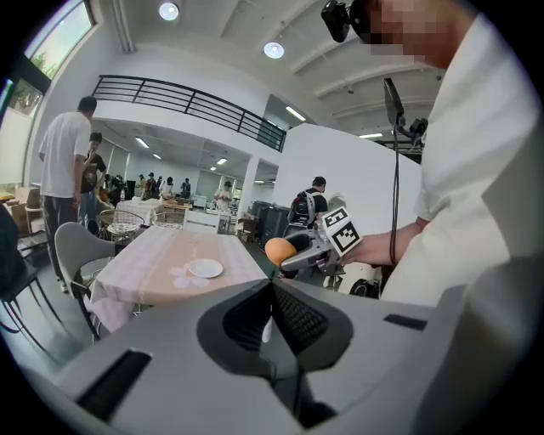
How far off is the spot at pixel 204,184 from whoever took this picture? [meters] 5.76 m
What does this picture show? It shows a gripper's view of a busy indoor workspace, with a cloth-covered table, a person in white holding a device that has a round orange object at its tip, and other people in the background.
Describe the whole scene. This is a wide-angle view of a large, bright indoor space with white walls and an upper level behind a black railing. A table with a pale pink patterned cloth stands to the left, and a person in a white shirt is close by on the right with a device bearing a black-and-white square marker. Several other people are standing around in the background.
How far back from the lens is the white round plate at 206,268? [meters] 0.53 m
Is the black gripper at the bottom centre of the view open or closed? It looks mostly closed.
